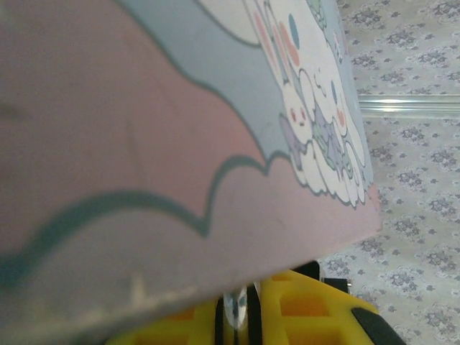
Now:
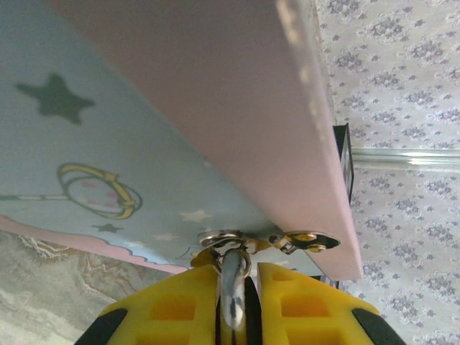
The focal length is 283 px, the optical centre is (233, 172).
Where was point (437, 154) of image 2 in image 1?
[414, 101]
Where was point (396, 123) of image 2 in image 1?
[375, 67]
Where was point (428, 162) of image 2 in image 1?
[404, 108]
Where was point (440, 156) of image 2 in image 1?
[417, 102]
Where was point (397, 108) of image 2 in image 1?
[377, 51]
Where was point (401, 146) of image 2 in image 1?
[379, 93]
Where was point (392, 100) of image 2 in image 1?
[373, 42]
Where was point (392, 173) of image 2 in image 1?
[369, 121]
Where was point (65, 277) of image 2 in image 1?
out of view
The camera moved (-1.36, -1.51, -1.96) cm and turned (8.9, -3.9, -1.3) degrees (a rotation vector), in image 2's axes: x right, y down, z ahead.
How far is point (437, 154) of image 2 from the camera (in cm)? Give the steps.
Match in image 1: (414, 101)
Lens distortion: small
Without the rotation = (414, 101) rotated by (-8.9, 3.9, 1.3) degrees = (438, 148)
Parallax in y = 148 - 154 = -6 px, too small to triangulate
Depth by eye ~ 69.8 cm
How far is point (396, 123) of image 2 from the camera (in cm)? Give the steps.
Match in image 1: (375, 67)
Lens distortion: small
Without the rotation = (375, 67) rotated by (-8.9, 3.9, 1.3) degrees = (395, 115)
Parallax in y = 115 - 123 = -8 px, too small to triangulate
Depth by eye ~ 66.0 cm
